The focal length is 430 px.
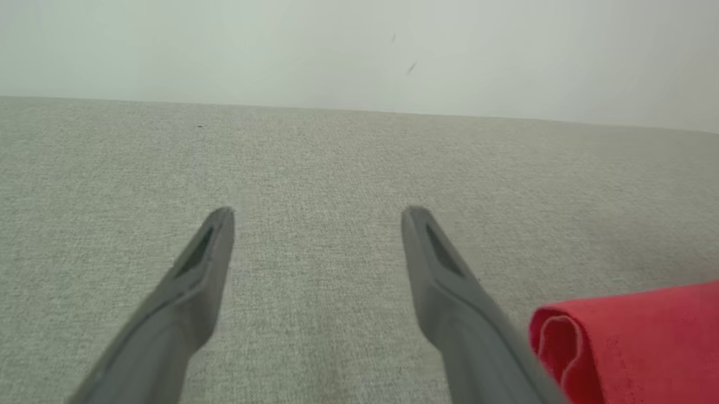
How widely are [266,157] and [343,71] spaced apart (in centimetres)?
27.6

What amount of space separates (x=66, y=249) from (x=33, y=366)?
5.5 centimetres

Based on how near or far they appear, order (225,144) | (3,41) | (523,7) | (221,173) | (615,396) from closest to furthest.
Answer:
(615,396)
(221,173)
(225,144)
(3,41)
(523,7)

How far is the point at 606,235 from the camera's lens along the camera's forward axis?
25.4 centimetres

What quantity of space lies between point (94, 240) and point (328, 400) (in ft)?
0.397

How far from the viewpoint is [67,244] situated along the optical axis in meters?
0.171

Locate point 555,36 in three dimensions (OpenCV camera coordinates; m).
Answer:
(0.244, -0.207, 0.544)

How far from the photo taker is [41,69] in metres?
0.405

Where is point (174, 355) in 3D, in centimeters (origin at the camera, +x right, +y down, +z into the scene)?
(-3.3, 2.7, 7.2)

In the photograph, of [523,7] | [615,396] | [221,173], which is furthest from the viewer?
[523,7]

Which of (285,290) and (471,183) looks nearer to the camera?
(285,290)

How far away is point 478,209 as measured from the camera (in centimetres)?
25.1

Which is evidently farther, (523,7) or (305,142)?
(523,7)

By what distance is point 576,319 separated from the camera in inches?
6.34

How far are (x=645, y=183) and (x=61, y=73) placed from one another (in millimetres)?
549

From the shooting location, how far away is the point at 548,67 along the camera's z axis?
0.567 metres

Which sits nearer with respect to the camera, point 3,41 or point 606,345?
point 606,345

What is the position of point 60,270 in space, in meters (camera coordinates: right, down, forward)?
(-0.121, 0.028, 0.159)

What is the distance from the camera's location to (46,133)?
24.5cm

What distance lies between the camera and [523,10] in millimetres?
514

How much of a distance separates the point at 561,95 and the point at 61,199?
60.1 centimetres

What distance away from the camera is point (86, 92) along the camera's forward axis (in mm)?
431

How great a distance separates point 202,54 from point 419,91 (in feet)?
0.878
